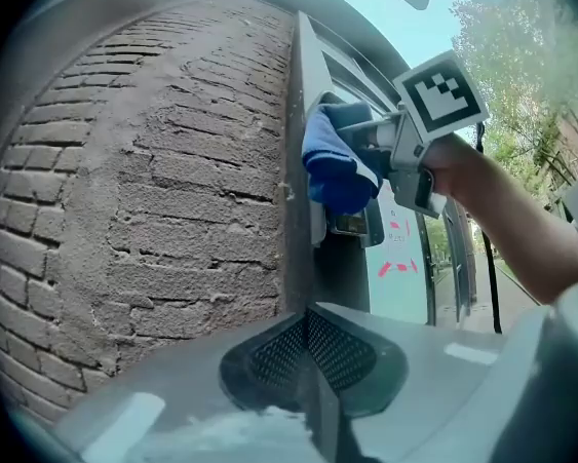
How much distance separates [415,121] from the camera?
3.55 inches

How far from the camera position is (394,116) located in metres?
0.106

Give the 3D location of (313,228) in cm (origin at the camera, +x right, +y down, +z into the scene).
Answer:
(3.2, -0.4, 19.9)

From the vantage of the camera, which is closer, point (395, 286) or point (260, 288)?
point (260, 288)

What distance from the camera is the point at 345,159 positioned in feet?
0.432

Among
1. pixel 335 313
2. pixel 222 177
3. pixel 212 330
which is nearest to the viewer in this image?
pixel 335 313

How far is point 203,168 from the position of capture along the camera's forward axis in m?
0.274

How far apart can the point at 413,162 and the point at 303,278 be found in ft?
0.653

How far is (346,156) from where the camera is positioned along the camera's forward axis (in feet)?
0.444

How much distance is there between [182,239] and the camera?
236 millimetres

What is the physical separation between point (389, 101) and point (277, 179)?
1861mm

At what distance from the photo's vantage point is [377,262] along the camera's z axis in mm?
546

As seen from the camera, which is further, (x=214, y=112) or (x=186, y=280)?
(x=214, y=112)

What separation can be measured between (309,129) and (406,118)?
102mm

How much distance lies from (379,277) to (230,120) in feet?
2.312

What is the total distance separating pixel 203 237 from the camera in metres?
0.253

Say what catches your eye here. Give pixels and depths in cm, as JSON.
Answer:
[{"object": "cloth", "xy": [337, 164], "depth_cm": 13.6}]

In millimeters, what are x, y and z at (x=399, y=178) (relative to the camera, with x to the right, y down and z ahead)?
(127, -62, 146)
